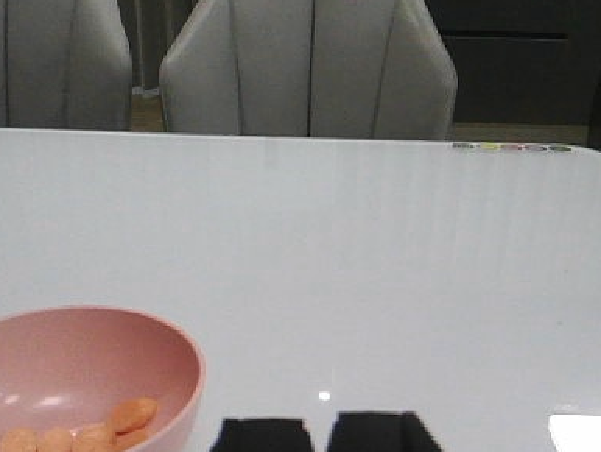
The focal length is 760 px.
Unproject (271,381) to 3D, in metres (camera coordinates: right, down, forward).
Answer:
(-0.017, 0.092, 0.450)

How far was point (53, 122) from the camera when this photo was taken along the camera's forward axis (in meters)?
1.36

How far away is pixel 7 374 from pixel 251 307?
0.18 metres

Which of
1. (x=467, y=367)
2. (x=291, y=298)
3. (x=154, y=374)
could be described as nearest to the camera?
(x=154, y=374)

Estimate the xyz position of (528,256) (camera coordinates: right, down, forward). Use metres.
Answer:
(0.187, 0.025, 0.629)

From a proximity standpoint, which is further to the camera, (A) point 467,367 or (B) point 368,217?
(B) point 368,217

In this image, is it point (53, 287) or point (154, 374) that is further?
point (53, 287)

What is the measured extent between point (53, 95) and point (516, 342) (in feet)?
3.48

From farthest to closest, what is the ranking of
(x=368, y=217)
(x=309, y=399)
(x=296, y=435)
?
(x=368, y=217)
(x=309, y=399)
(x=296, y=435)

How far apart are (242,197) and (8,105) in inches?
32.40

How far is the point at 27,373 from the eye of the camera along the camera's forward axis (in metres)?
0.39

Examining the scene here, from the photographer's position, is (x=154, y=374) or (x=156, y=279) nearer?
(x=154, y=374)

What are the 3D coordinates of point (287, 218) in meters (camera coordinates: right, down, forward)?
(-0.012, -0.006, 0.683)

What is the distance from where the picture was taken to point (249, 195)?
2.403 ft

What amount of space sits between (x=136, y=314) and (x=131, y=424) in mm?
57

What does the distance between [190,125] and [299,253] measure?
26.87 inches

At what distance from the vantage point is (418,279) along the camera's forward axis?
22.92 inches

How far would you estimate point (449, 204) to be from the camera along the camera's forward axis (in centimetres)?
72.9

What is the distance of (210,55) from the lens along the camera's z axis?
4.151ft

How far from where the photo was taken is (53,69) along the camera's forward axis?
4.395 feet

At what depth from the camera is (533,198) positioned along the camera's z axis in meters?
0.75

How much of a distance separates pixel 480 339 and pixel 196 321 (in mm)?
189

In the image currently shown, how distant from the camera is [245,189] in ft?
2.46
